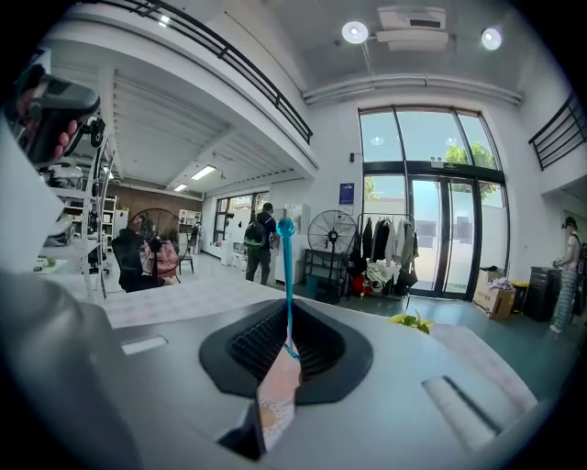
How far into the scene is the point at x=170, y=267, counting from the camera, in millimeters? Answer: 2145 mm
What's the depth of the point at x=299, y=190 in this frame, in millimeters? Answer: 3262 mm
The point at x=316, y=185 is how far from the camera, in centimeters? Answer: 301.9 cm
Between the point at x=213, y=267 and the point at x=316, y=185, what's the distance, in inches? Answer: 151.7 in
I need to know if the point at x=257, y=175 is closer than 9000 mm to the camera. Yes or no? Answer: yes
